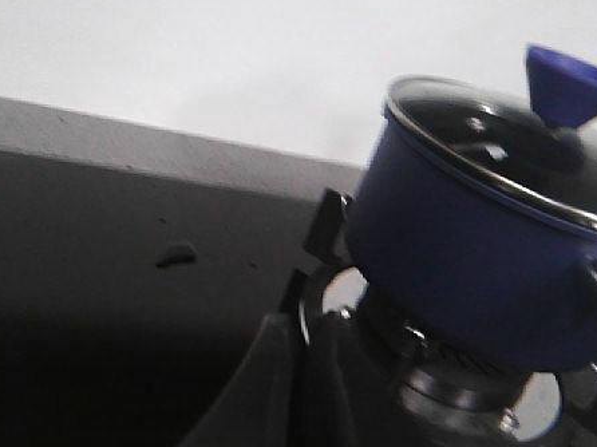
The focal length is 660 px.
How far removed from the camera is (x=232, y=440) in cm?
7.6

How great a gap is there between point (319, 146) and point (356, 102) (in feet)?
0.181

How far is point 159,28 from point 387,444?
0.504 m

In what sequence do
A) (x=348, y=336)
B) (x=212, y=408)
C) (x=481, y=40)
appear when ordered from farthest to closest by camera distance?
(x=481, y=40), (x=348, y=336), (x=212, y=408)

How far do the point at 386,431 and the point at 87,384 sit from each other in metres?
0.264

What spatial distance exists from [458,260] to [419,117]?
7.3cm

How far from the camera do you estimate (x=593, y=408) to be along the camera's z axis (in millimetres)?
375

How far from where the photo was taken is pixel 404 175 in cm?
31.9

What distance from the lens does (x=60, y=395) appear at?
1.000 ft

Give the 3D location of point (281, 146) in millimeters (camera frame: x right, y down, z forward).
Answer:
(-16, -72, 615)

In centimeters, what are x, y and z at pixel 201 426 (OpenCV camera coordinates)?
(-1.1, 2.3, 7.9)

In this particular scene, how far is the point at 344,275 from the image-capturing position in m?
0.443

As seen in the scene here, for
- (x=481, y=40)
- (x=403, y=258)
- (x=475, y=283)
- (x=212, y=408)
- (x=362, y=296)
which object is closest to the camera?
(x=212, y=408)

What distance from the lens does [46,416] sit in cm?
29.3

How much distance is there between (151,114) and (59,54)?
0.290 feet

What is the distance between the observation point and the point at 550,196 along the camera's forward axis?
0.916ft

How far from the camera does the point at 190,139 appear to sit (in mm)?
572

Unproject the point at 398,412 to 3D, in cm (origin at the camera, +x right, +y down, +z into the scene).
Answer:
(1.2, 2.3, 8.3)

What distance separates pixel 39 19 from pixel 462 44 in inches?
14.21

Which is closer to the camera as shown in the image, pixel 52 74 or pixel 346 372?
pixel 346 372

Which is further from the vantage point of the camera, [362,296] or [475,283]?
[362,296]

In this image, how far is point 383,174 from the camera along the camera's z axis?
339 millimetres

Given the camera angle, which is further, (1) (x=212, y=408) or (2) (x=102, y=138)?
(2) (x=102, y=138)
